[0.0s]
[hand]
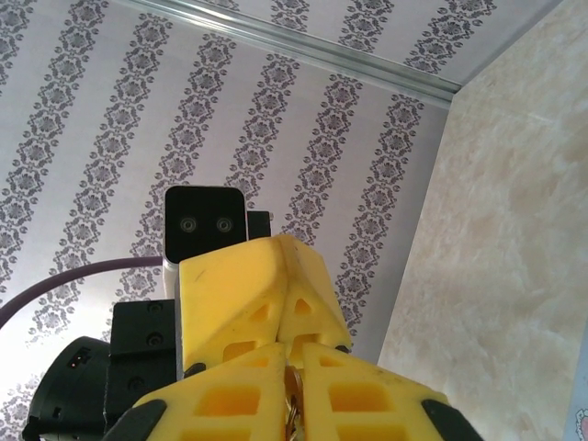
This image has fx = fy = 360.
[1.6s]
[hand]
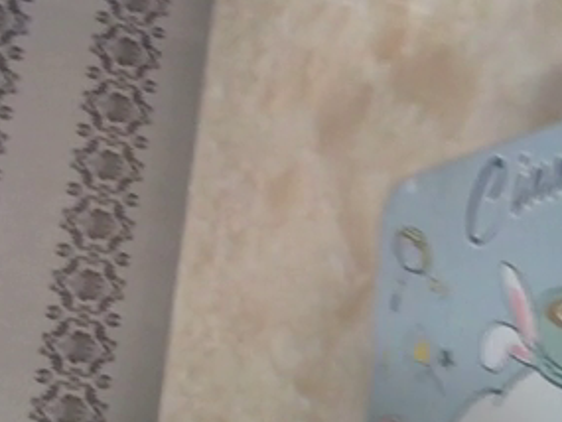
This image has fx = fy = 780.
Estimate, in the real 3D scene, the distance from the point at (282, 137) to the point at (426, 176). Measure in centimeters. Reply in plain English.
The distance separating the point at (282, 137) and the point at (426, 176) is roughly 32.1 cm.
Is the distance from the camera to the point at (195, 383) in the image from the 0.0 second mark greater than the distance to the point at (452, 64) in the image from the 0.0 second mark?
No
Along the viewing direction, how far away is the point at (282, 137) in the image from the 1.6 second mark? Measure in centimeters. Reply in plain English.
The distance between the lens and the point at (282, 137) in the image from the 1.6 second mark is 54.7 cm.
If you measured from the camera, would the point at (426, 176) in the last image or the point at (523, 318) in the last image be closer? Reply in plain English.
Comparing the point at (426, 176) in the last image and the point at (523, 318) in the last image, the smaller distance from the camera belongs to the point at (523, 318) in the last image.
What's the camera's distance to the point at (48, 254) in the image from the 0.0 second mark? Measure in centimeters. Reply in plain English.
The depth at the point at (48, 254) in the image from the 0.0 second mark is 69.2 cm.
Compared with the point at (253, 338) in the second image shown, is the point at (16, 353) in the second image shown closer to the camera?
No
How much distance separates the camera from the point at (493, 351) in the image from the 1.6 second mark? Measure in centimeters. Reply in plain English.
Measured from the camera, the point at (493, 351) in the image from the 1.6 second mark is 19.0 cm away.
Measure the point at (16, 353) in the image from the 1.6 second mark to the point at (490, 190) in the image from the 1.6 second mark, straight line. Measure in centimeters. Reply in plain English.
distance from the point at (16, 353) in the image from the 1.6 second mark to the point at (490, 190) in the image from the 1.6 second mark is roughly 60.7 cm
